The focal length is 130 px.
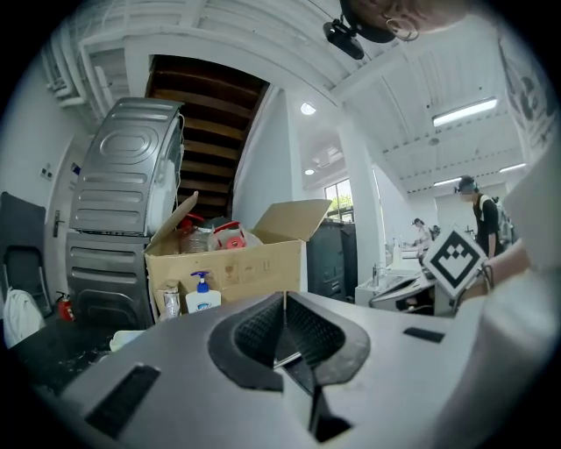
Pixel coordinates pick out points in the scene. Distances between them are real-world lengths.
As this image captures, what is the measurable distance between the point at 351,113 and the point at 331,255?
73.84 inches

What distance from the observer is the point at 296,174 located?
89.9 cm

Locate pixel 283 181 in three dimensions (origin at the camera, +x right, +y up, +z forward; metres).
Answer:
(0.015, 0.326, 0.956)

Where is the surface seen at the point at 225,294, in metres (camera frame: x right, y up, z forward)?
(-0.171, -0.214, 0.361)

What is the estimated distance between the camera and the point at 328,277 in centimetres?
106.7

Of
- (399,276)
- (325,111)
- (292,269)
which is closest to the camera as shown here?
(292,269)

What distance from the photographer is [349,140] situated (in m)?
1.342

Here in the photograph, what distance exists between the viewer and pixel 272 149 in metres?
1.152

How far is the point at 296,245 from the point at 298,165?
672mm

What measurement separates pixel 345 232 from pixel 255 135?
174.2 centimetres

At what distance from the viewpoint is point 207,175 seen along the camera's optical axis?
1.733 metres

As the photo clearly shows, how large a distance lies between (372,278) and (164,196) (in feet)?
4.892

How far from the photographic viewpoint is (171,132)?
539 millimetres

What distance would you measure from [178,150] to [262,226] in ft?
2.934

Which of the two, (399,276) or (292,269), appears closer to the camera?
(292,269)

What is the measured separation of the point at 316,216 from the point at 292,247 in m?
0.207

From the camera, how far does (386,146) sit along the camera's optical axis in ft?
6.619

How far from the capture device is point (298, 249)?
50.7cm

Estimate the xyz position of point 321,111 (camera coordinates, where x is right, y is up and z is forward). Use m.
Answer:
(0.482, 1.373, 1.279)

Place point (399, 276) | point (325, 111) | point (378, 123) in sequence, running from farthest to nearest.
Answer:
point (378, 123), point (325, 111), point (399, 276)

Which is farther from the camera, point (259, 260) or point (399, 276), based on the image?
point (399, 276)

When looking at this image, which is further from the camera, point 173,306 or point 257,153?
point 257,153

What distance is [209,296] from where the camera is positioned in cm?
29.2
